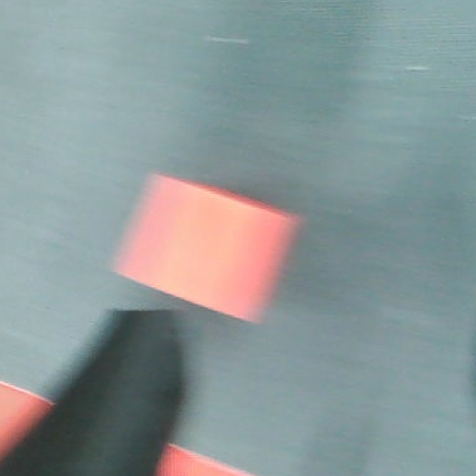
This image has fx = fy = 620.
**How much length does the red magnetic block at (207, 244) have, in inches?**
2.2 in, roughly.

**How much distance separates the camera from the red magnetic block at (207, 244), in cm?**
Depth: 19.4 cm.

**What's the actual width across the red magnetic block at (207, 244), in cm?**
Around 3.5 cm across.

